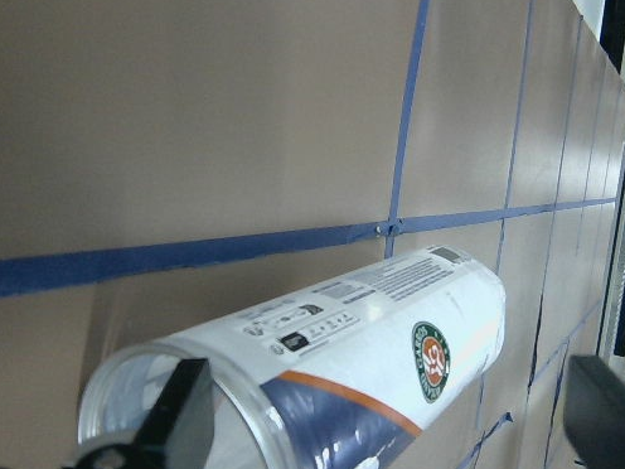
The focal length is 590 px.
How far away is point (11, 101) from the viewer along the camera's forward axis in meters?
0.15

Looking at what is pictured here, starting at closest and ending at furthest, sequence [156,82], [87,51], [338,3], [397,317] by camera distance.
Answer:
[87,51], [156,82], [397,317], [338,3]

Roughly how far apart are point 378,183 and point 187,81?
0.15 m

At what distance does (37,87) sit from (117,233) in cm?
4.9

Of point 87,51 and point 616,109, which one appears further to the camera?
point 616,109

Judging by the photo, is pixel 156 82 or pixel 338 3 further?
pixel 338 3

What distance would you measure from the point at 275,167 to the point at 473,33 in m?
0.23

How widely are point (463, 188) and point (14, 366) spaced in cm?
34.1

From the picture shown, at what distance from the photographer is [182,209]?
20.5 centimetres

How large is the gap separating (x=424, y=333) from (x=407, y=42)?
178mm

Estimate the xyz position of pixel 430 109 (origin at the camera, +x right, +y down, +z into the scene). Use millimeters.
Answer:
(74, -78, 364)

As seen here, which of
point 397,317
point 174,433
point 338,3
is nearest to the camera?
point 174,433

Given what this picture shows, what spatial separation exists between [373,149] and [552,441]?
89.7 centimetres

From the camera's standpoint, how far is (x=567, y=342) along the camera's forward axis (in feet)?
3.21

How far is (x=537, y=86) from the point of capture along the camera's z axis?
0.57 meters

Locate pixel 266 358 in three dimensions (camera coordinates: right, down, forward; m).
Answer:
(-0.013, 0.034, 0.163)

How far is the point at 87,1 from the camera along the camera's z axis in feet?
0.54

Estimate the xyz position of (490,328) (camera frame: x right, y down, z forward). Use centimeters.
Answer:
(8.3, 4.4, 27.3)

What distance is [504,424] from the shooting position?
677mm

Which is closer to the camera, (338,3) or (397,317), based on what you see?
(397,317)

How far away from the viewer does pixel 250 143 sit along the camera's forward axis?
0.23m

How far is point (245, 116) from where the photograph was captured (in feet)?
0.73

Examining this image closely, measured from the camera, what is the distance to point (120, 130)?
0.589 ft
